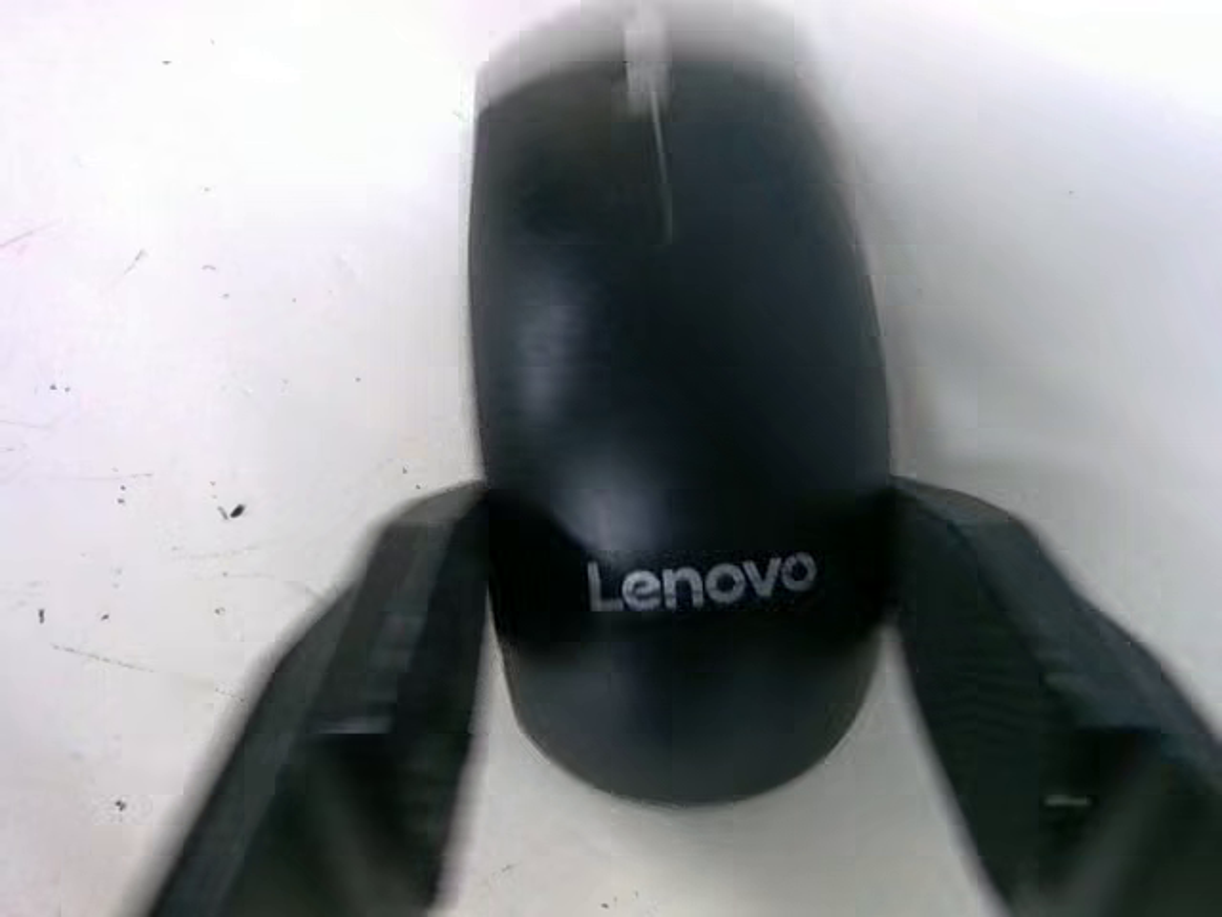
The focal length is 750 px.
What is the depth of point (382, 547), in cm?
7.6
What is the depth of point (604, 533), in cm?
8.2
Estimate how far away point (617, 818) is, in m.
0.10
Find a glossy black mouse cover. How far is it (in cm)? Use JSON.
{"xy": [680, 392], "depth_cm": 8.4}
